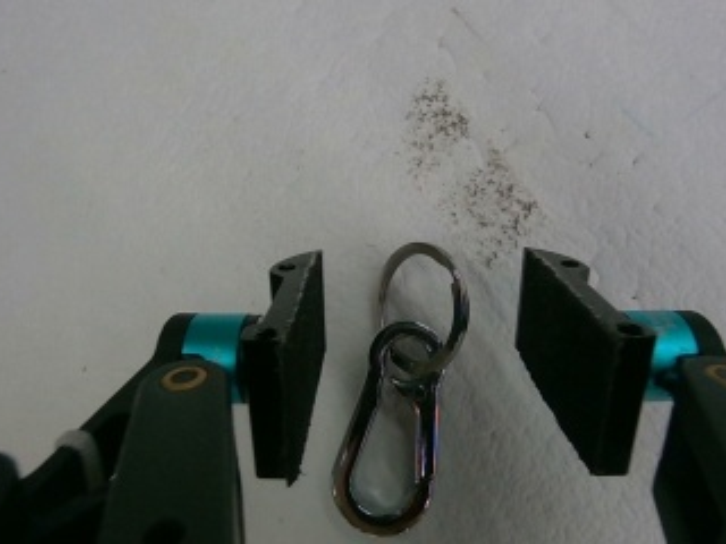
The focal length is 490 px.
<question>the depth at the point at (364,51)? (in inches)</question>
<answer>I'd say 5.6 inches.</answer>
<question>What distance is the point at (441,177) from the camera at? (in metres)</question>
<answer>Depth: 0.128 metres.</answer>
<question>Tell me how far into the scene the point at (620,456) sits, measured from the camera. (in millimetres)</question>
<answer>The camera is 71 millimetres from the point at (620,456).</answer>
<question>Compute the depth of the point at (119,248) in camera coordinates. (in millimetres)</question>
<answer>Close to 146 millimetres.</answer>
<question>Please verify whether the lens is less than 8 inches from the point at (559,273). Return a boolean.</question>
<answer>true</answer>
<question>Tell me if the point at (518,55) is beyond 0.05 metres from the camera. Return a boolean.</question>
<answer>true</answer>
